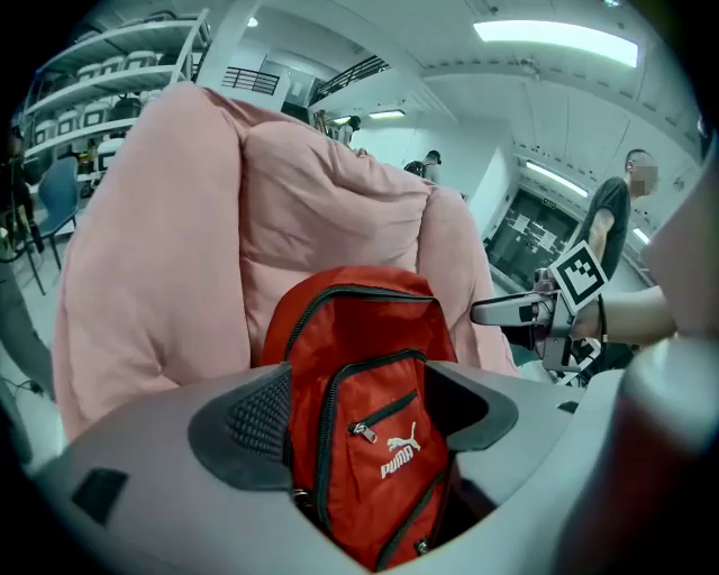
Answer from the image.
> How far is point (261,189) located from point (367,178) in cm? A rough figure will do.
roughly 16 cm
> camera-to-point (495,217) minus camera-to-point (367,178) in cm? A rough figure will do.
roughly 338 cm
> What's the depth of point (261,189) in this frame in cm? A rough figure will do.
roughly 17 cm
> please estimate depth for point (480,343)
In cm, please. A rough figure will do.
roughly 31 cm
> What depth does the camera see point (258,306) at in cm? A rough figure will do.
roughly 20 cm
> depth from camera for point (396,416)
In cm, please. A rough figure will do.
roughly 20 cm
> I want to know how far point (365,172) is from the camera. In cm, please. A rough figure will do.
roughly 24 cm
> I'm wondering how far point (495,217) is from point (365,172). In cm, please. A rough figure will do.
roughly 514 cm
